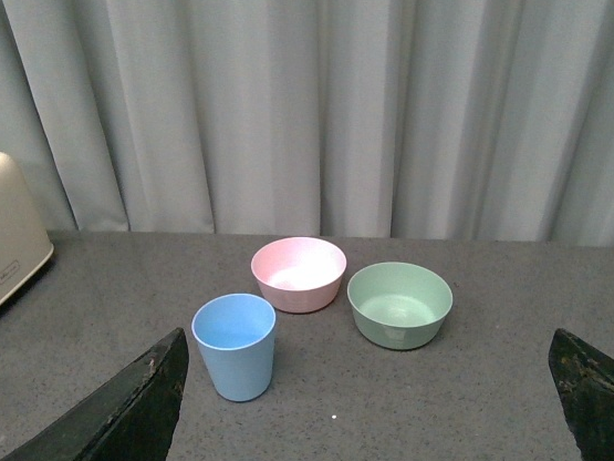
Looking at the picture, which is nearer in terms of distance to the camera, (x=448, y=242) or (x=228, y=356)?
(x=228, y=356)

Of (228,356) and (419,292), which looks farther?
(419,292)

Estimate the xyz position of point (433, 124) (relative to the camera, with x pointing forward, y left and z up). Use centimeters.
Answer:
(63.8, -18.4, 15.4)

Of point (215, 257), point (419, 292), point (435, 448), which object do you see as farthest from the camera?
point (215, 257)

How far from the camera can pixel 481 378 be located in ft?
1.46

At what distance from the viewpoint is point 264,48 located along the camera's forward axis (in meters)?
0.57

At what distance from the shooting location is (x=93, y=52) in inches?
23.94

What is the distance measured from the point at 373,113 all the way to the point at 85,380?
1.559 ft

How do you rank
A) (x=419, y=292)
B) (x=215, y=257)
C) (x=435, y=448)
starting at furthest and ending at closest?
(x=215, y=257) > (x=419, y=292) > (x=435, y=448)

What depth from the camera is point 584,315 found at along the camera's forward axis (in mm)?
524

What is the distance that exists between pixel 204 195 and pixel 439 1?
1.413ft

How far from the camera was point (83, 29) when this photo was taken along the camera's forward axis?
59.5 cm

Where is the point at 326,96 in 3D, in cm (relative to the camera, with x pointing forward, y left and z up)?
(63.1, -2.9, 18.9)

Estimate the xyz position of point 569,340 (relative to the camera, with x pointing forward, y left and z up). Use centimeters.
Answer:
(9.2, -5.7, -2.4)

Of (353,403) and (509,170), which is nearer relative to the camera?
(353,403)

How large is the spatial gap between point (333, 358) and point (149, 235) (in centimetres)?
39.8

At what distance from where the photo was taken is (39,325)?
53.9 cm

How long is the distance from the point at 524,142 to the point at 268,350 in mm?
488

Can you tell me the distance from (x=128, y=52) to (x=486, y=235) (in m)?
0.60

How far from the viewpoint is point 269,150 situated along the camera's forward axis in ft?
2.11

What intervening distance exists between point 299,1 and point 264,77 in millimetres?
100

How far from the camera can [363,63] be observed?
0.58 metres

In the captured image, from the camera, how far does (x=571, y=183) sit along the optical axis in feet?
2.21
